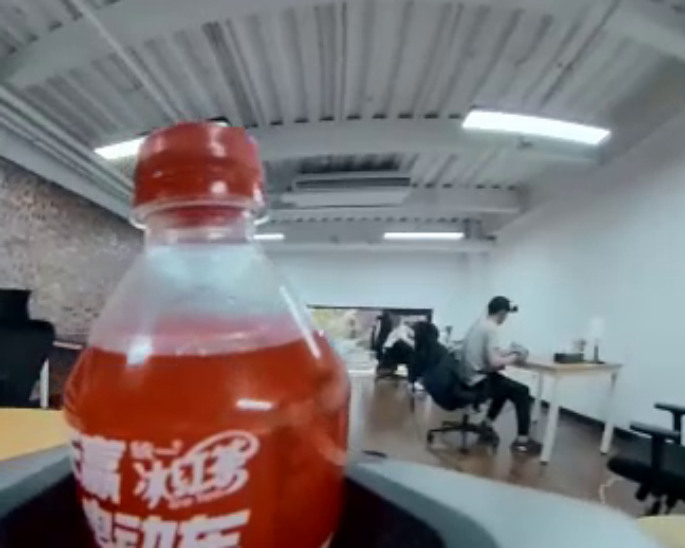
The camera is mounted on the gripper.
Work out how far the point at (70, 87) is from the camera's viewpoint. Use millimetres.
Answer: Around 1662 mm.
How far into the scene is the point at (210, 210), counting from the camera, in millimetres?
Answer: The depth is 59 mm.
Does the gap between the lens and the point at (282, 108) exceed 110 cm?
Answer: yes
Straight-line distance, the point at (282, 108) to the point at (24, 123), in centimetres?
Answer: That's roughly 212.2 cm.
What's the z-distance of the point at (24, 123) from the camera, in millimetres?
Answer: Maybe 1393 mm.
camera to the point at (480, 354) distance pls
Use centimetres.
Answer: Roughly 259.0 cm.
